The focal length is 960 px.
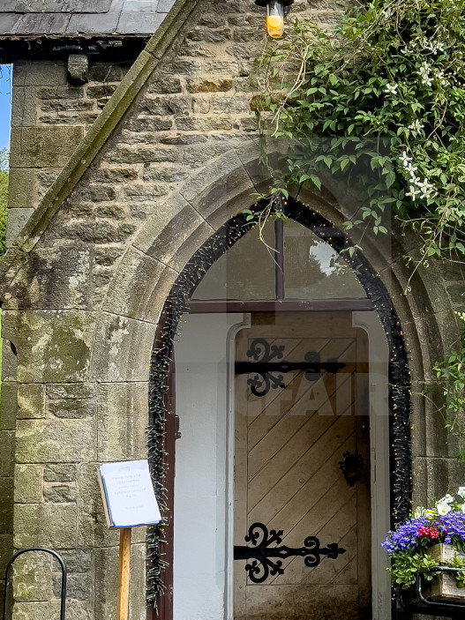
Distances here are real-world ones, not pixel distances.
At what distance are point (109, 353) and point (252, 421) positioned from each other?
9.56 feet

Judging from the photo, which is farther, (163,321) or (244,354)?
(244,354)

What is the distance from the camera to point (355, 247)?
5.62m

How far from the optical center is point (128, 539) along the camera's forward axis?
17.3ft

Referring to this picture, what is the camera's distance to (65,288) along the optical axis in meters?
5.56

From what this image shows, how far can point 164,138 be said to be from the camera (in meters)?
5.63

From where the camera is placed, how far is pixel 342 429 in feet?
27.1

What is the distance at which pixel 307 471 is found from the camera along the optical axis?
324 inches

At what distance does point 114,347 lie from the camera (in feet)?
18.2

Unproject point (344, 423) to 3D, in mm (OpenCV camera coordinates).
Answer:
(957, 963, 8260)

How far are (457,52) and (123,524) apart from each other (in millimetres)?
3232

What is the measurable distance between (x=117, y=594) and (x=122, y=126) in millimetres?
2636

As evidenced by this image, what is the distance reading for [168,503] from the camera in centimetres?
607

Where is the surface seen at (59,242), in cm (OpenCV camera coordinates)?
(-99, -39, 557)

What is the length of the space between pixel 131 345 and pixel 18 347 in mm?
634

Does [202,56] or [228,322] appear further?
[228,322]

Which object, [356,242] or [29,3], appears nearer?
[356,242]

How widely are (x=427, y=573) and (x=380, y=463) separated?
2858 millimetres

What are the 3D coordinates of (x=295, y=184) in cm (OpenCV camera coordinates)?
(37, -75, 570)

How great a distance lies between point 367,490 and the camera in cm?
822

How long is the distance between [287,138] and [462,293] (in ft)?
4.46
